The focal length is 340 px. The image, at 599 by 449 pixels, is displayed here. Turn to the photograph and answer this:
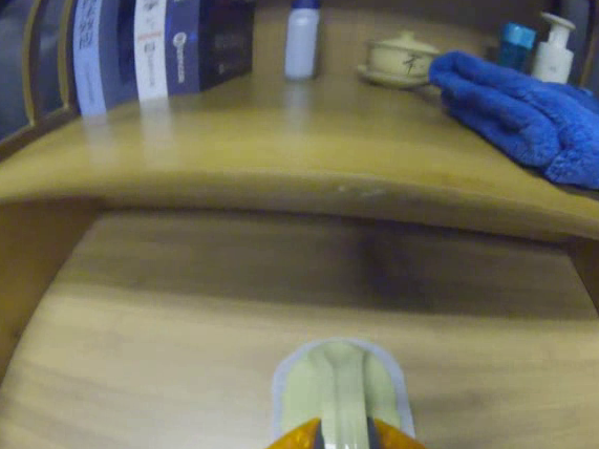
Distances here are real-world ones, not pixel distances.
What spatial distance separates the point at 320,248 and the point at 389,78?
208 millimetres

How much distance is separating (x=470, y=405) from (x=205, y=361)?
0.173 metres

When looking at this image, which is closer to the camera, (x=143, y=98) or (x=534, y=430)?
(x=534, y=430)

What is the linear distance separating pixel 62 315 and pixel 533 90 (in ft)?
1.235

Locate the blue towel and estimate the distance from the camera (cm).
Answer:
(561, 122), 13.0 cm

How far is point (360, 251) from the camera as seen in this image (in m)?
0.279

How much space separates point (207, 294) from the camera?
24.6 cm

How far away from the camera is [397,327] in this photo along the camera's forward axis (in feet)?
0.705

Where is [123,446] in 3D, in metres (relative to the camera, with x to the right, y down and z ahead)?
(-0.117, 0.142, 0.146)

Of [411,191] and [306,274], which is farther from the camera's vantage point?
[306,274]

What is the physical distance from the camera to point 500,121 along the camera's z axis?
17.2 centimetres

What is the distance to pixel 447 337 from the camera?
20.6 centimetres

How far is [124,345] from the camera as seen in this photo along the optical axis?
0.208 m

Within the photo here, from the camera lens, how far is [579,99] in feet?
0.610

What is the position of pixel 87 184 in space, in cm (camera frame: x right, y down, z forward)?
(-11.2, -3.1, 15.7)

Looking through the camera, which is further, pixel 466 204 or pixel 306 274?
pixel 306 274

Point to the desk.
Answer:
(257, 153)

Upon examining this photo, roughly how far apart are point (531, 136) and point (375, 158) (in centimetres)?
8.6

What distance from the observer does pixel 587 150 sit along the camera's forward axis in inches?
4.91
